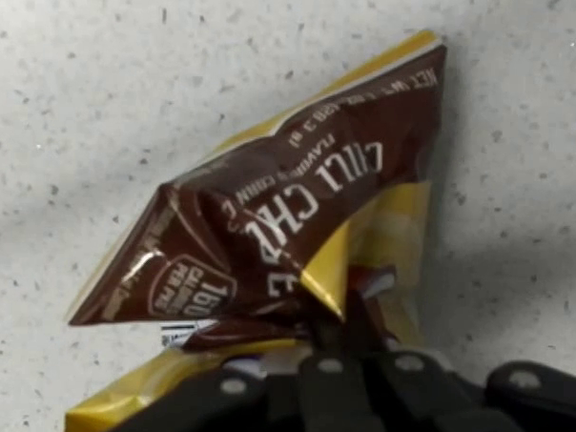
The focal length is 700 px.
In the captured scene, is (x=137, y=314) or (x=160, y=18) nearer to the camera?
(x=137, y=314)

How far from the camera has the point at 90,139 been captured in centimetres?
20.6

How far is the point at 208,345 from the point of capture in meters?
0.152

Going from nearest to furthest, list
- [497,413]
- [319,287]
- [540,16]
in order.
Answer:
[497,413], [319,287], [540,16]

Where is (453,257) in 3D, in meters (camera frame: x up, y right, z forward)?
(-0.012, 0.048, 0.212)

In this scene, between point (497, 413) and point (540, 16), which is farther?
point (540, 16)

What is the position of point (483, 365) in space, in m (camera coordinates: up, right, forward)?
(-0.047, 0.060, 0.223)

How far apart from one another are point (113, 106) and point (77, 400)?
10.4 centimetres

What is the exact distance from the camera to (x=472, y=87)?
0.197 metres

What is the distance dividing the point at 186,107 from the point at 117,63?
0.023 metres

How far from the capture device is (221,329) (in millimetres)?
152

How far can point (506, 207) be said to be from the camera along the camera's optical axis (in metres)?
0.207

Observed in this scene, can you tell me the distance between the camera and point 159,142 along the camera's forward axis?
0.205m

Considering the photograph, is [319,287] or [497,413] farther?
[319,287]

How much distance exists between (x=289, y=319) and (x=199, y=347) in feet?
0.069

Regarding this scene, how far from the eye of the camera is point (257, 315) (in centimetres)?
15.0

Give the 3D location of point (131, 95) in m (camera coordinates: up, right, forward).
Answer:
(0.035, -0.046, 0.201)

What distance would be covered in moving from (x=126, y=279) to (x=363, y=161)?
0.057m

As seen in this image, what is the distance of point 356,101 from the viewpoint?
0.162m

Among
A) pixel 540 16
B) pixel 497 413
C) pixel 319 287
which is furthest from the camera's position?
pixel 540 16

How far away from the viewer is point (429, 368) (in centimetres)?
12.9

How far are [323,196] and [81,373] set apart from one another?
128 millimetres
